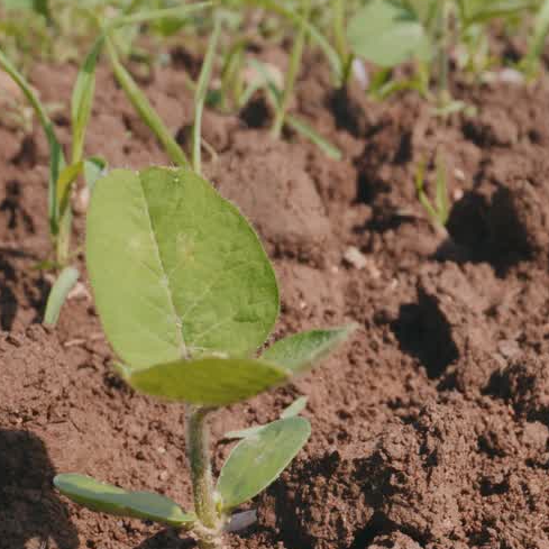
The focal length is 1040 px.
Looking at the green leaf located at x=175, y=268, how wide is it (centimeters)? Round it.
About 4 centimeters

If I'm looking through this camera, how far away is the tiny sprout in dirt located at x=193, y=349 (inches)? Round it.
About 10 inches

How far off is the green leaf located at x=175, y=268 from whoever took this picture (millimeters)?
About 244 millimeters

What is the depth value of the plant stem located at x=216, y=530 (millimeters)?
About 257 millimeters

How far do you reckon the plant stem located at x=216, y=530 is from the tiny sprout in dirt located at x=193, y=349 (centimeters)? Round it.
About 5 centimeters

